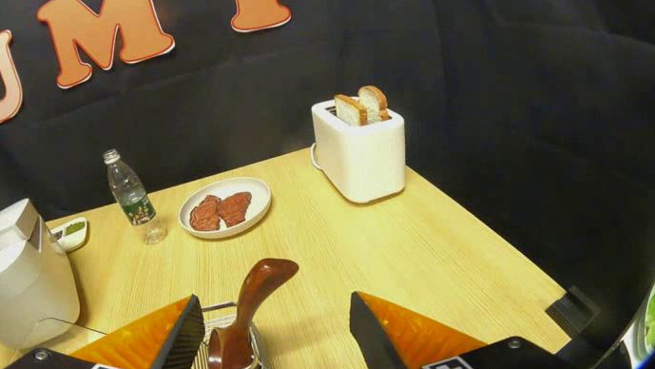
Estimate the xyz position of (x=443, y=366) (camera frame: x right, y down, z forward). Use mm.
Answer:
(40, 65, 76)

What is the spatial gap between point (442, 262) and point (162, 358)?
16.10 inches

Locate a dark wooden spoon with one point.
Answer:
[255,296]

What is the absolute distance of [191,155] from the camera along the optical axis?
822mm

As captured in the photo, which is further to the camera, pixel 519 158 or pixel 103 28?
pixel 519 158

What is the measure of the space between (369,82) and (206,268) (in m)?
0.743

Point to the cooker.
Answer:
(9,283)

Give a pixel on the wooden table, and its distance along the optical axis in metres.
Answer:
(381, 244), 0.476 metres

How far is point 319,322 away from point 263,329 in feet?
0.241

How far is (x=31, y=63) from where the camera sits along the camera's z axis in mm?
486

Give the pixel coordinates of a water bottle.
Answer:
(130, 196)

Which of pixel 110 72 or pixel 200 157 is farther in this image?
pixel 200 157

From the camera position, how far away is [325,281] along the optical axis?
0.424 metres

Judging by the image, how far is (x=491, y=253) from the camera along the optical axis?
0.408m

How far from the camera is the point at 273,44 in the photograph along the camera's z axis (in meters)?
0.743

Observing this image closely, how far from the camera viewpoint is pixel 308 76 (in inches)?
32.45

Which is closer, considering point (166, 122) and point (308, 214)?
point (308, 214)

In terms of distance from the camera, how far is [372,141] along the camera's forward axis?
509 mm

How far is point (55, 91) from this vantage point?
56.6 centimetres

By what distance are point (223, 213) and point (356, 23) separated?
2.282 ft

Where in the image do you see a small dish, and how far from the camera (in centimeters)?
(72,230), 60.2 centimeters

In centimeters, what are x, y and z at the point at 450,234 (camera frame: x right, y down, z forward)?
(20.2, 9.3, 46.7)
